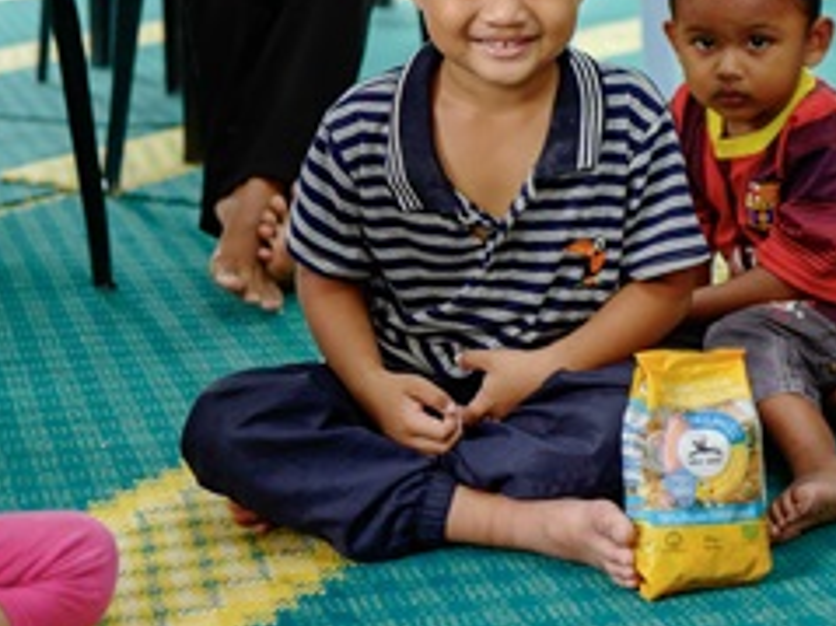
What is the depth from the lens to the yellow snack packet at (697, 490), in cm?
131.3
